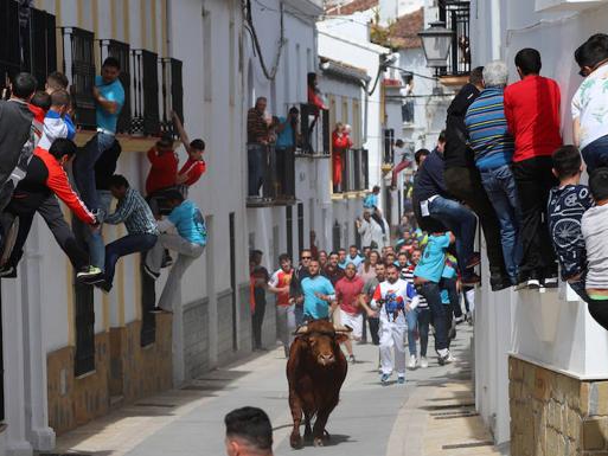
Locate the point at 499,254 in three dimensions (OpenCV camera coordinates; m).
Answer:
(1.50, 0.20, 13.19)

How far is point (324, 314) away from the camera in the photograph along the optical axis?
97.4 feet

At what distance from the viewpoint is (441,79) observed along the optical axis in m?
25.3

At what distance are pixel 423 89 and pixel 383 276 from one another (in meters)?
44.3

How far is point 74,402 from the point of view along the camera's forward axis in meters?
21.5

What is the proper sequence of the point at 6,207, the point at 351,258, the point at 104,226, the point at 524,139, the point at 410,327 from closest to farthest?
the point at 524,139
the point at 6,207
the point at 104,226
the point at 410,327
the point at 351,258

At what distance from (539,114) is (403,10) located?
214 feet

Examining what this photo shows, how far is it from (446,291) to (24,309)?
11.1 m

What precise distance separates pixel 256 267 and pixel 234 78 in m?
3.89

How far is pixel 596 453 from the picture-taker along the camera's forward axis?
41.5 feet

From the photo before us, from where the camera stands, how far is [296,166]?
42.6 meters

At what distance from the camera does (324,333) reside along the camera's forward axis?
67.3 ft

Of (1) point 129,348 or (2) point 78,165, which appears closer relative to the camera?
(2) point 78,165

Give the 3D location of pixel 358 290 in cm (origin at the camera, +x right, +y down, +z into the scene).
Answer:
(103, 119, 3262)

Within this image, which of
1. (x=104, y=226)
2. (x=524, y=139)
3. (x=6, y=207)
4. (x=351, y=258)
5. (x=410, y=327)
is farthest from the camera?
(x=351, y=258)

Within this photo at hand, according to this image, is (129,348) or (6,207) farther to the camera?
(129,348)

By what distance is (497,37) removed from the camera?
59.8ft

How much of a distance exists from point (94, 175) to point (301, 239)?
26027mm

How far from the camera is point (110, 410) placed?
77.0 feet

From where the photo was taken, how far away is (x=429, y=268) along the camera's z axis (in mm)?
26698

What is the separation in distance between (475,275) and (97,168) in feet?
14.9

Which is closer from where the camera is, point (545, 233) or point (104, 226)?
point (545, 233)

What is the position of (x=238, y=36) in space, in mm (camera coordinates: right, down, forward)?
(-1302, -3835, 34454)
